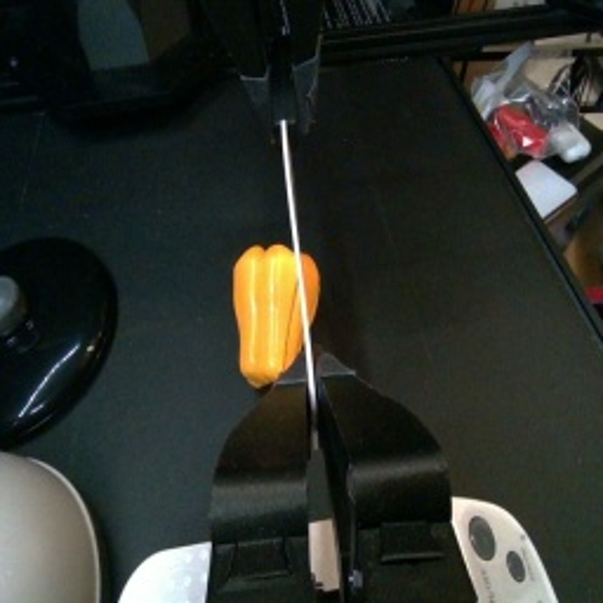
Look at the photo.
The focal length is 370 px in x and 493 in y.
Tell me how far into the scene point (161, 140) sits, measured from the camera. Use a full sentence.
The distance between the lens and point (161, 140) is 30.0 centimeters.
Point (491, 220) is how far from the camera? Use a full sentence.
Looking through the camera, point (491, 220) is about 25.9 centimeters away.
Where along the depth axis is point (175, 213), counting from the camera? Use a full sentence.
In camera coordinates, point (175, 213) has a depth of 26.5 centimeters.
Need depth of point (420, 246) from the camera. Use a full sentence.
Seen from the camera, point (420, 246) lies at a depth of 24.9 centimeters.
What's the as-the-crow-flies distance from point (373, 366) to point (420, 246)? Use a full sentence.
The distance from point (373, 366) to point (420, 246) is 7.8 centimeters.
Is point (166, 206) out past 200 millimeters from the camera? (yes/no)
yes
